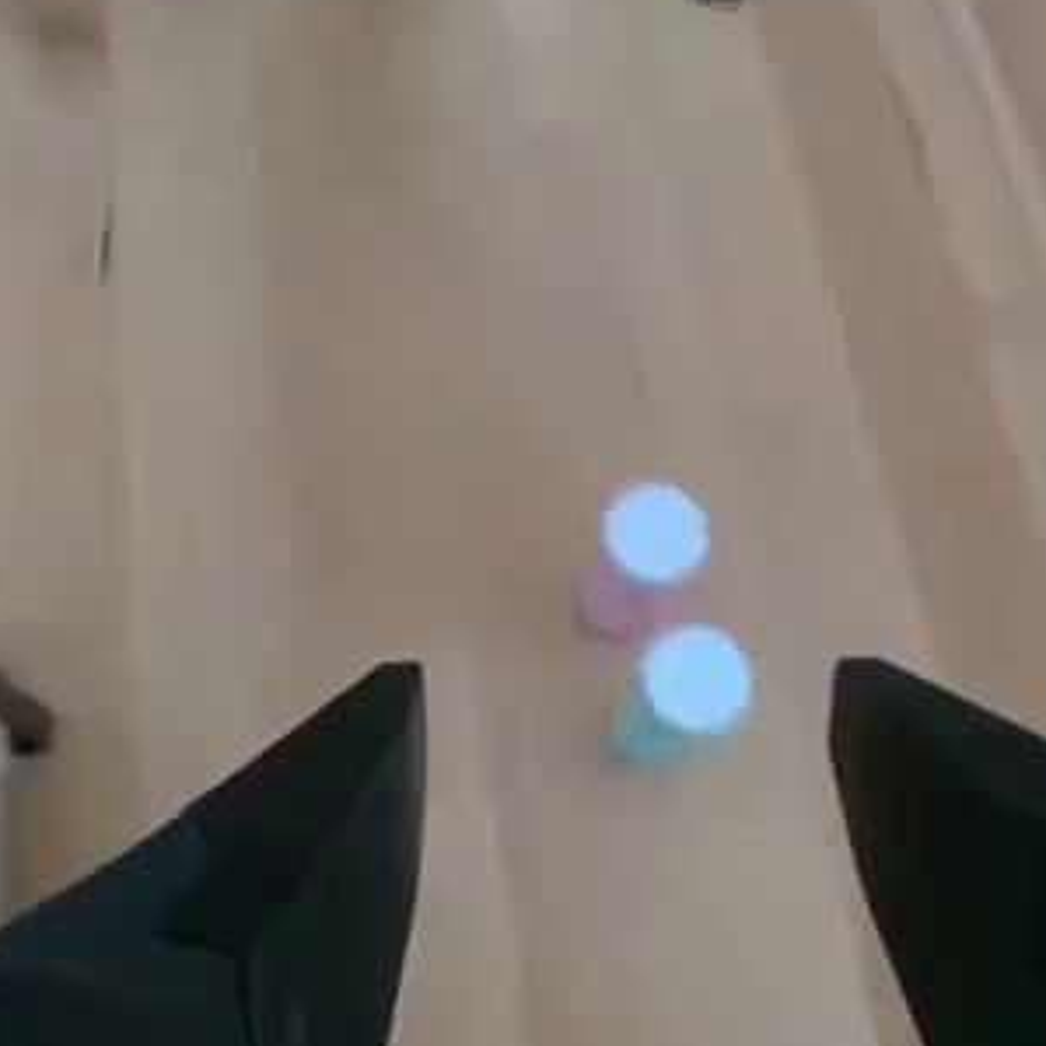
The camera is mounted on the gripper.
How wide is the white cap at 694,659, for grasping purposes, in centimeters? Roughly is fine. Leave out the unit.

3

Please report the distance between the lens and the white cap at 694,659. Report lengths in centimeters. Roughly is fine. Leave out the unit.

27

